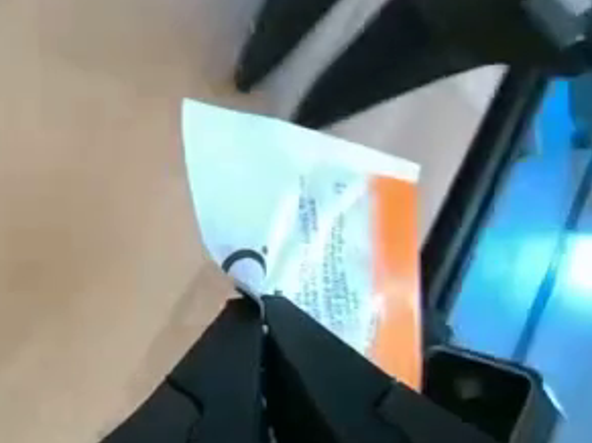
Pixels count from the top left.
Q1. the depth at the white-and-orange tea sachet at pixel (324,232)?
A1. Estimated at 0.132 metres.

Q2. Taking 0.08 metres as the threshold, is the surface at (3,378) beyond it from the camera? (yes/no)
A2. yes

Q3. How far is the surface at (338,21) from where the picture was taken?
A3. The surface at (338,21) sits about 0.239 metres away.

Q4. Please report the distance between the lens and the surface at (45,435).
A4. Around 0.168 metres.

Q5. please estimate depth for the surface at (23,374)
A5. Its depth is about 0.162 metres.

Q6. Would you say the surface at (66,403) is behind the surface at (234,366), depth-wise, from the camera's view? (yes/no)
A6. yes

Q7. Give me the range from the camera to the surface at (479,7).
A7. Maybe 0.191 metres.

